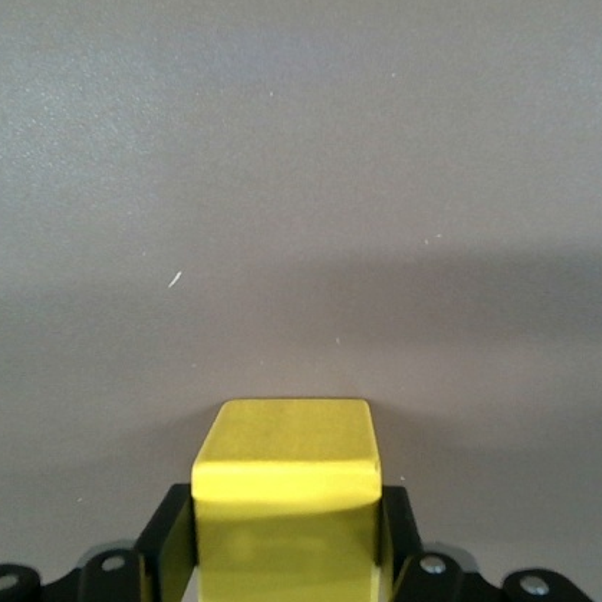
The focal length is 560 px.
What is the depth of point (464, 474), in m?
0.19
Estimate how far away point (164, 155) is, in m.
0.17
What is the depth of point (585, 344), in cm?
18.5
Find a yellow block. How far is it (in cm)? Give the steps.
Pixel: (285, 477)
Edge pixels: (196, 512), (377, 512)
Span in the image = 377 − 196 = 181 px
Actual span ≈ 4.7 cm
Distance = focal length × actual span / span in the image = 560 × 4.7 / 181 = 14.5 cm
